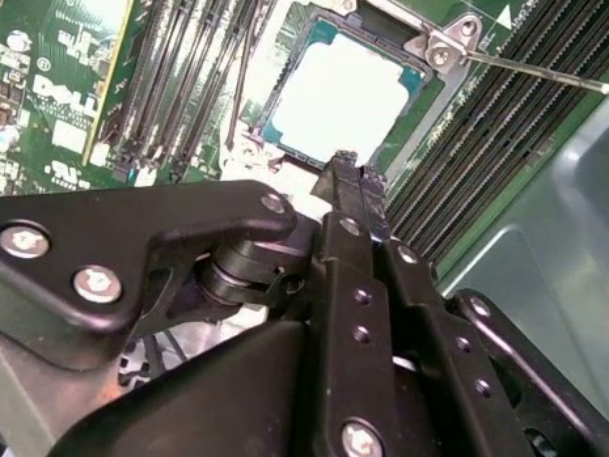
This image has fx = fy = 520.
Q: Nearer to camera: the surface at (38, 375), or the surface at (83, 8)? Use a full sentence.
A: For the surface at (38, 375) versus the surface at (83, 8), closer to the camera is the surface at (38, 375).
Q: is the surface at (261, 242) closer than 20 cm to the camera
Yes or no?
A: yes
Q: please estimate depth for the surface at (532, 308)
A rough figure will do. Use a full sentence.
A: Relative to the camera, the surface at (532, 308) sits at a depth of 20 cm.
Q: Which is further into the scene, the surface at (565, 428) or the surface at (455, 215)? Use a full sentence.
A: Between the surface at (565, 428) and the surface at (455, 215), the one lying at greater depth is the surface at (455, 215).
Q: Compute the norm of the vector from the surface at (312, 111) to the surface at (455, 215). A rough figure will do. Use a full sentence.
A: As the crow flies, the surface at (312, 111) to the surface at (455, 215) is 8 cm.
